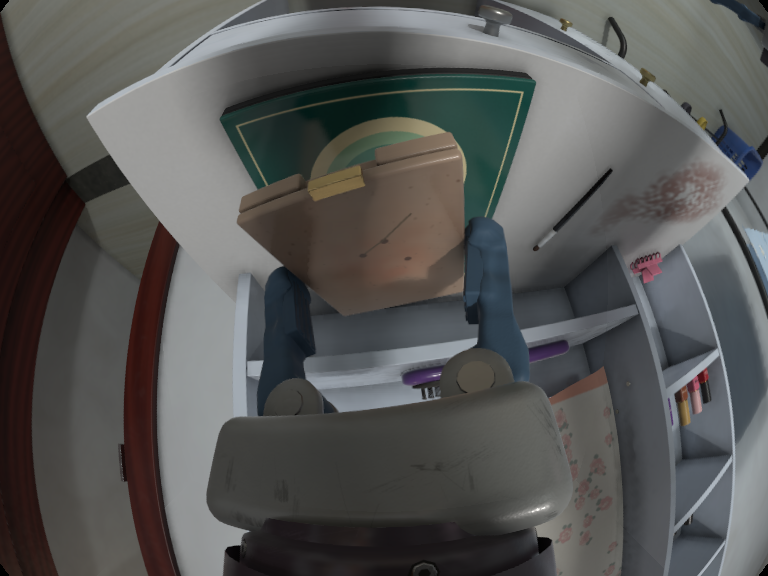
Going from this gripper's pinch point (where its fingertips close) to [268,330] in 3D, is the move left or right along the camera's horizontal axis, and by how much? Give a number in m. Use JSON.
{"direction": "left", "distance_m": 0.042}

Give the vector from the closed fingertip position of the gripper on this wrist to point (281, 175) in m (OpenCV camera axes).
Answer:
(-0.063, -0.058, 0.038)

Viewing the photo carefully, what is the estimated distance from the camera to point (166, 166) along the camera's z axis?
142mm

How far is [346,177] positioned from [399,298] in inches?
3.52

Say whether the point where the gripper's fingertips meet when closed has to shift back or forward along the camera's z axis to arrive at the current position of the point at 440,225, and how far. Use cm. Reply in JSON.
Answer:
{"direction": "back", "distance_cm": 2.5}

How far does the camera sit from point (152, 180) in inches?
5.79

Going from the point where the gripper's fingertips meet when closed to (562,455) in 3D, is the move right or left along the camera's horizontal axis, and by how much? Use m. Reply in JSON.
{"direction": "right", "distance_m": 0.030}

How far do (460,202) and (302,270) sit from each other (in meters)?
0.067

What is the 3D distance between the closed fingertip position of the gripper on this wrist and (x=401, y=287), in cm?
2.3

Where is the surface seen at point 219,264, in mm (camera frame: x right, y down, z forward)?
(-169, -24, 258)

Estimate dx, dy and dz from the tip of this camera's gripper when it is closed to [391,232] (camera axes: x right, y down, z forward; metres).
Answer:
(0.004, -0.007, -0.025)

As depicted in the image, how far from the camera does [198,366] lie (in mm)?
387

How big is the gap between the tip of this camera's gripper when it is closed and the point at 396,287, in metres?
0.022

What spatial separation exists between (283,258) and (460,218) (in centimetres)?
6.7

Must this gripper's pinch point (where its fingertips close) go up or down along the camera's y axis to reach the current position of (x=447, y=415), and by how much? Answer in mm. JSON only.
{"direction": "down", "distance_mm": 33}

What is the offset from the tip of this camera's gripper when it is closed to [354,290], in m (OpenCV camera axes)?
(-0.013, 0.013, 0.014)

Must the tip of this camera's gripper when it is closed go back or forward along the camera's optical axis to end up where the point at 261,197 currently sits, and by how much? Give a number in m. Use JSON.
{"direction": "back", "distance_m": 0.040}

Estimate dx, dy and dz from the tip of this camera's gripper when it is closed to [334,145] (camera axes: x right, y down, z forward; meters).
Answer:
(-0.027, -0.070, 0.025)

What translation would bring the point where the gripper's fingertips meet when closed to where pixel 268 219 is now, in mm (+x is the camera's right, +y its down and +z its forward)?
(-35, -10, -40)

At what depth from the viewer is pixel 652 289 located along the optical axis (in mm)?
438
